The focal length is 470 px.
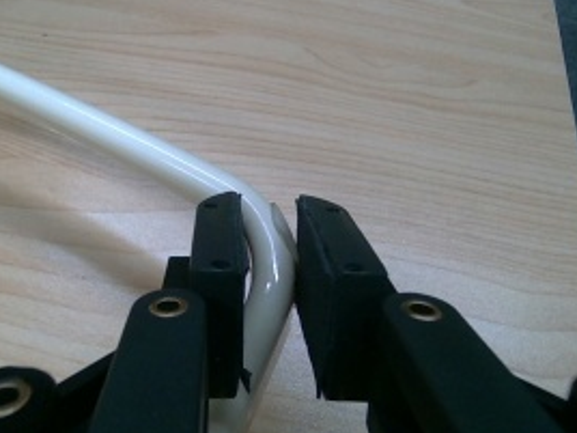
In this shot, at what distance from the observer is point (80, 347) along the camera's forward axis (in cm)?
13.7

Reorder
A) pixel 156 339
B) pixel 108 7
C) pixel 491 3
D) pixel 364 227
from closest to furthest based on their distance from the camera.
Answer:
pixel 156 339 < pixel 364 227 < pixel 108 7 < pixel 491 3

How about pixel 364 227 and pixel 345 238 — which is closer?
pixel 345 238

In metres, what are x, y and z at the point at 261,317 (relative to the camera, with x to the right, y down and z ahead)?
(-0.005, 0.018, 0.084)

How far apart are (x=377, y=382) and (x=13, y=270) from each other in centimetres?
12.8

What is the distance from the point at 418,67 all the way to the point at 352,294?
0.571 feet

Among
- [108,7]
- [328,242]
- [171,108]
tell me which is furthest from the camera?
[108,7]

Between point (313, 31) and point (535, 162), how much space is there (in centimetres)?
11.3

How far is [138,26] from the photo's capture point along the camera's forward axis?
21.9 centimetres

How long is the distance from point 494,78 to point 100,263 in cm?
18.7

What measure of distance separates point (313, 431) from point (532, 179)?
5.03 inches

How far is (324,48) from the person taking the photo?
0.729 feet

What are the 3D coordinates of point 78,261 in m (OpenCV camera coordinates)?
(-0.071, 0.015, 0.152)

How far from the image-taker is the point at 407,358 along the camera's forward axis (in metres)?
0.063

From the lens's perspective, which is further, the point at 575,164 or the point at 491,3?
the point at 491,3

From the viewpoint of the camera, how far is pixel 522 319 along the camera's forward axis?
16.0cm

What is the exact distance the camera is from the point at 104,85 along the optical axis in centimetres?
19.6

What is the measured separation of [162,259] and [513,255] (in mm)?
121

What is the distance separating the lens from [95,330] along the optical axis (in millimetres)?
141

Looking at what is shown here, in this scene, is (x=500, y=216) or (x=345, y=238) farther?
(x=500, y=216)

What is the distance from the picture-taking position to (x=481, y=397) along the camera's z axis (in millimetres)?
56

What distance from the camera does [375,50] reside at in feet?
0.736

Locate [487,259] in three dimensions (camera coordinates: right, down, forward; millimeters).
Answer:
(67, 15, 171)
